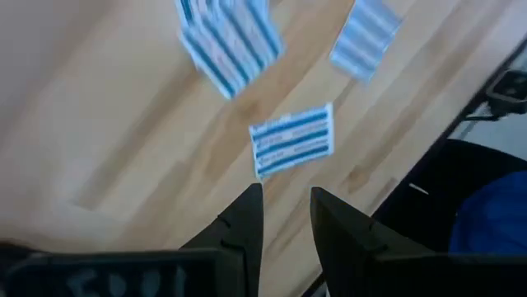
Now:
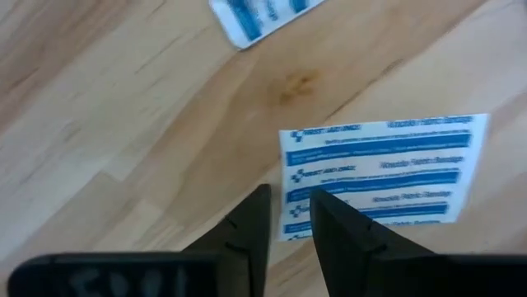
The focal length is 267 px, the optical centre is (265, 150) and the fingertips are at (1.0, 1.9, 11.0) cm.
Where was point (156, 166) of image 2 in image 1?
[196, 160]
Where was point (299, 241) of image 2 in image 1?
[266, 176]
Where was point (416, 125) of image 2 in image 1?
[303, 113]
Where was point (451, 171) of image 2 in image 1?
[324, 129]
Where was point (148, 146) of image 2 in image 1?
[192, 151]
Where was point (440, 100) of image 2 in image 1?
[311, 99]
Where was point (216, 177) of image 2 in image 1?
[225, 153]
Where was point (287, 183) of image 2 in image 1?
[255, 149]
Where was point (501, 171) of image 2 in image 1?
[346, 124]
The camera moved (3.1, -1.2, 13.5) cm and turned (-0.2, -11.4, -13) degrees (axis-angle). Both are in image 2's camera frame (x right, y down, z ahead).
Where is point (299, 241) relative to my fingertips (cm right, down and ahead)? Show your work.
In image 1: (266, 176)
Lens distortion: small
With the camera's turn undone = (266, 176) rotated by (0.2, 11.4, 13) degrees = (313, 181)
Disparity in y = 181 − 241 = -60 px
Pixels from centre = 181 − 150 = 31 px
Depth = (focal length × move down − pixels from centre × move ahead) / disparity = (267 × (-1.2) − 31 × 13.5) / (-60) = (-320.4 − 418.5) / (-60) = -738.9 / (-60) = 12.3 cm
Right of the camera = (x − centre x) × depth / focal length = (299 − 265) × 12.3 / 267 = 1.6 cm
Down from the camera = (y − centre y) × depth / focal length = (241 − 150) × 12.3 / 267 = 4.2 cm
Offset = (right, down, depth) − fingertips = (1.6, 4.2, 12.3) − (1.0, 1.9, 11.0) = (0.6, 2.3, 1.3) cm
Between the fingers? no
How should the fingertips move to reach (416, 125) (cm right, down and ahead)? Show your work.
In image 1: (303, 113)
Lens distortion: small
With the camera's turn undone = (303, 113) rotated by (0.2, 11.4, 13) degrees = (367, 126)
Disparity in x = 367 − 416 = -49 px
Pixels from centre = 367 − 265 = 102 px
Depth = (focal length × move right − pixels from centre × move ahead) / disparity = (267 × 3.1 − 102 × 13.5) / (-49) = (827.7 − 1377) / (-49) = -549.3 / (-49) = 11.2 cm
Right of the camera = (x − centre x) × depth / focal length = (416 − 265) × 11.2 / 267 = 6.3 cm
Down from the camera = (y − centre y) × depth / focal length = (125 − 150) × 11.2 / 267 = -1.0 cm
Offset = (right, down, depth) − fingertips = (6.3, -1.0, 11.2) − (1.0, 1.9, 11.0) = (5.3, -2.9, 0.2) cm
Between the fingers? no
